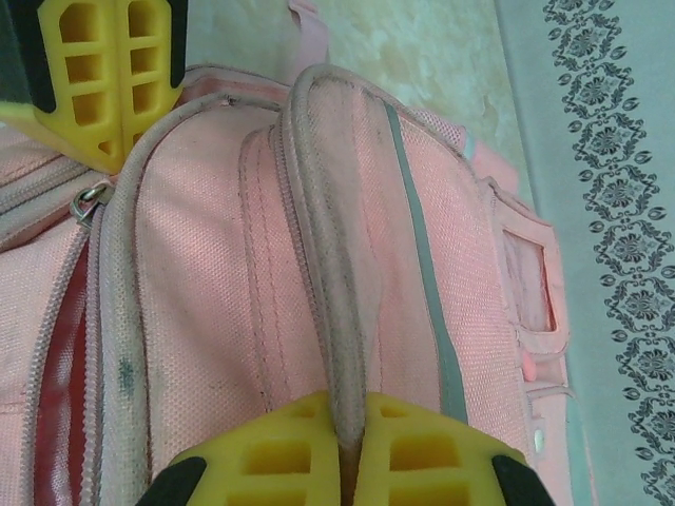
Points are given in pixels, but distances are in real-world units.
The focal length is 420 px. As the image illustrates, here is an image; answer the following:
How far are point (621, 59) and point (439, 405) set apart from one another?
48.8cm

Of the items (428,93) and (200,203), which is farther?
(428,93)

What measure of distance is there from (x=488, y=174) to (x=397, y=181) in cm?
18.8

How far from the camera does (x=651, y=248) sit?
41.7 centimetres

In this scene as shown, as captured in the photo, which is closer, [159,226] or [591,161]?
[159,226]

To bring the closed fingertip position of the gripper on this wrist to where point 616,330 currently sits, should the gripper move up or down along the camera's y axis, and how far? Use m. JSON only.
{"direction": "down", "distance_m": 0.043}

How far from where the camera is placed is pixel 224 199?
0.118 m

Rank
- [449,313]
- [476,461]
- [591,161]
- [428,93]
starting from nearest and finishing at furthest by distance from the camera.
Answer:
[476,461] < [449,313] < [428,93] < [591,161]

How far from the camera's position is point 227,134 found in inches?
5.45

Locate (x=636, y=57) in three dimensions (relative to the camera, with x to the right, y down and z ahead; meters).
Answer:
(0.311, -0.208, 0.427)

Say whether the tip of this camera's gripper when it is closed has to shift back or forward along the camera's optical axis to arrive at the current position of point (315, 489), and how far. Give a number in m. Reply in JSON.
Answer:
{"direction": "back", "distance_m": 0.037}

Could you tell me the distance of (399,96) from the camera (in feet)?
1.169

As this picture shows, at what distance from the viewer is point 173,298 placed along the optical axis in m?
0.098

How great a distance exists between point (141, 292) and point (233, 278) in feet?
0.071

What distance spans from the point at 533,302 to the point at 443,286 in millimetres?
185

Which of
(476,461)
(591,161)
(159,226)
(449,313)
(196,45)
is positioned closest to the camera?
(476,461)

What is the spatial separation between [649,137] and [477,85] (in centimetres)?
18.1

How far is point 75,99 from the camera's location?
0.389ft

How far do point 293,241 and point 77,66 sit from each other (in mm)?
77

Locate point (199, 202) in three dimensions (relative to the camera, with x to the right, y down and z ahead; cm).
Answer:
(-3.8, -1.5, 11.5)

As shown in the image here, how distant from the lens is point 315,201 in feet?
0.318

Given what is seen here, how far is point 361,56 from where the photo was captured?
33.7cm

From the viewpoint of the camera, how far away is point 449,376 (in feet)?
0.436

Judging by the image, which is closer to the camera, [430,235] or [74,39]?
[74,39]

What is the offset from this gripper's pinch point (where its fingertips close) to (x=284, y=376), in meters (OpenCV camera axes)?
(-0.013, -0.007, 0.006)

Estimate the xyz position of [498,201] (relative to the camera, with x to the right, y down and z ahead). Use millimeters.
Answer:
(106, -37, 272)

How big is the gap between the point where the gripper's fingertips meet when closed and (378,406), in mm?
15
